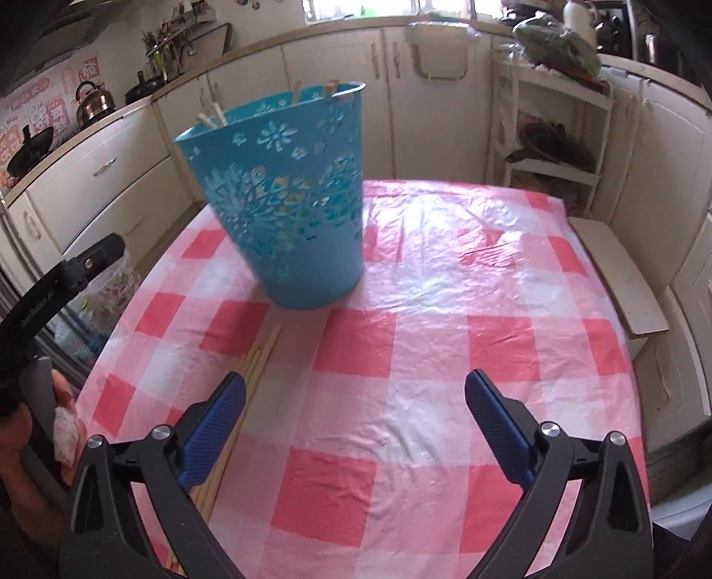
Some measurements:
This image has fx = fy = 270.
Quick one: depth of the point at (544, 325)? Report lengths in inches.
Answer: It's about 7.1 in away.
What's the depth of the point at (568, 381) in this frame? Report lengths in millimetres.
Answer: Its depth is about 147 mm.
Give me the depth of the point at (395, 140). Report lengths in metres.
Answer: I'd say 0.902 m.
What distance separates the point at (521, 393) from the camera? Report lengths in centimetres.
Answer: The depth is 15.2 cm.
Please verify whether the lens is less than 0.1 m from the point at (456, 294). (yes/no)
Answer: No.
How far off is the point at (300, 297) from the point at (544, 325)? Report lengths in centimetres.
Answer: Roughly 19.9 cm in a straight line.
